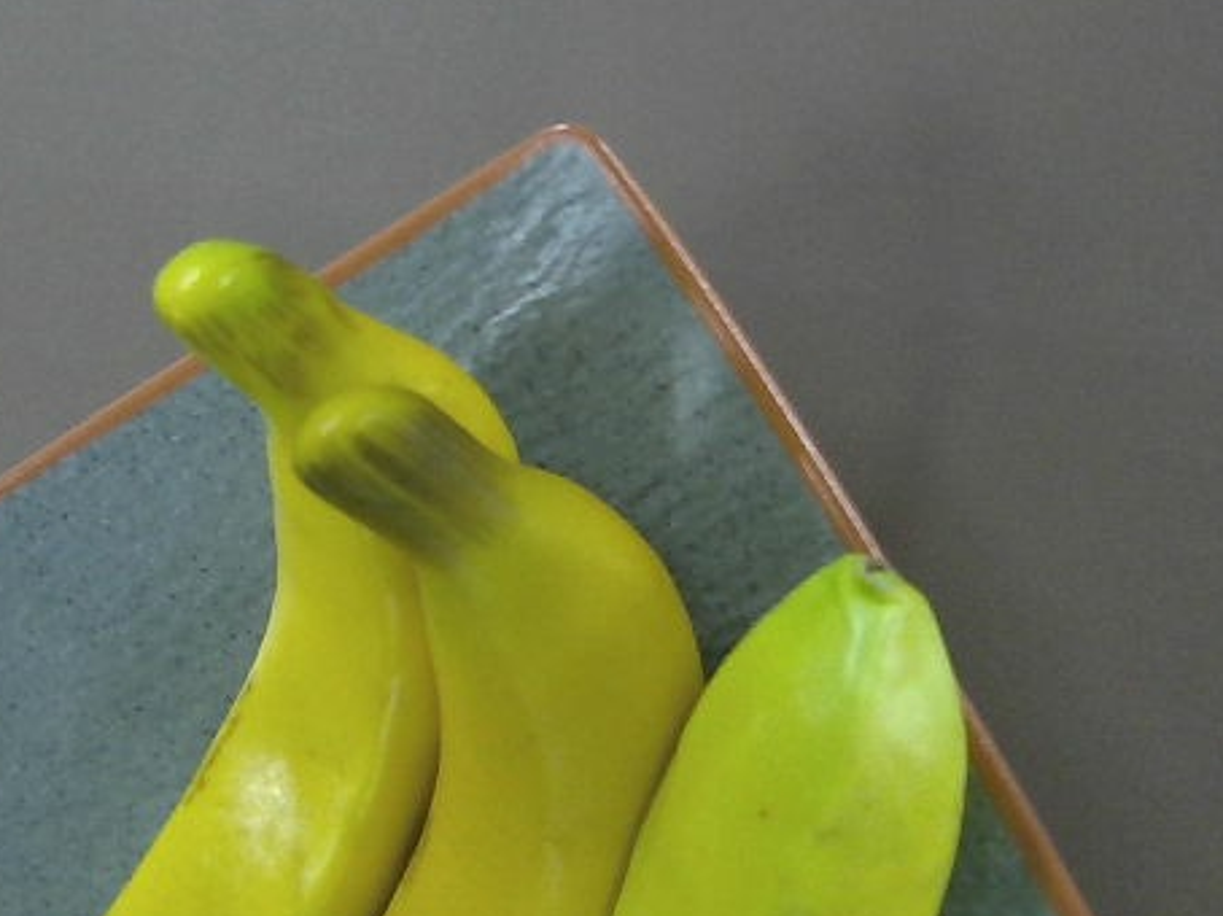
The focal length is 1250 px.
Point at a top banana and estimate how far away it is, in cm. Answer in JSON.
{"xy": [798, 836], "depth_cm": 15.6}
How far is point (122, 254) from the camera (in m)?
0.317
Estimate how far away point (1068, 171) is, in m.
0.242
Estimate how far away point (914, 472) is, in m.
0.240
